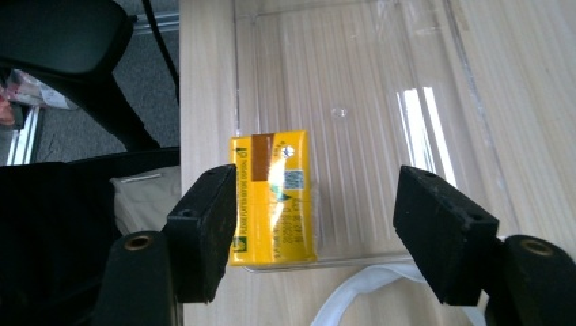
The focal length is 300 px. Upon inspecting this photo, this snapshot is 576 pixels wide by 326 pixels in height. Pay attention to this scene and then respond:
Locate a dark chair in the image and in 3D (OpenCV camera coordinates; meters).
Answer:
[68,41], at (-0.199, -0.110, 0.266)

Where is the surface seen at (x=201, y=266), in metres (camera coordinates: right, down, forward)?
(-0.020, 0.024, 0.068)

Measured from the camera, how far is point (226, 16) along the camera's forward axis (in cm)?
31.8

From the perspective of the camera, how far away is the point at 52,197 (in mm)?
334

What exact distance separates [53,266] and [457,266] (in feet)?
1.111

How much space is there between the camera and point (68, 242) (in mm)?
300

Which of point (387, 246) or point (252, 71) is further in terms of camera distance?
point (252, 71)

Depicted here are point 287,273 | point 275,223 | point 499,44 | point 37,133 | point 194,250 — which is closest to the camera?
point 194,250

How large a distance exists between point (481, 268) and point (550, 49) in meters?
0.315

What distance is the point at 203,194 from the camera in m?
0.076

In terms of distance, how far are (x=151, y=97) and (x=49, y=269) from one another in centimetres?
84.0

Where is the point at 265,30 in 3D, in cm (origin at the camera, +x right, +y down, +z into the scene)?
(-2.3, -13.9, 31.0)

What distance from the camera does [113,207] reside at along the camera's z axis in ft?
1.165

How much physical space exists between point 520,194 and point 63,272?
0.409 metres

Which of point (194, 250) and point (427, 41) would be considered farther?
point (427, 41)

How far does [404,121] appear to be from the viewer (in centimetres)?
26.6

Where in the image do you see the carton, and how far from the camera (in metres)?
[272, 197], 0.138 metres

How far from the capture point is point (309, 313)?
8.90 inches

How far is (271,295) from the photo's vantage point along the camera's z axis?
232mm
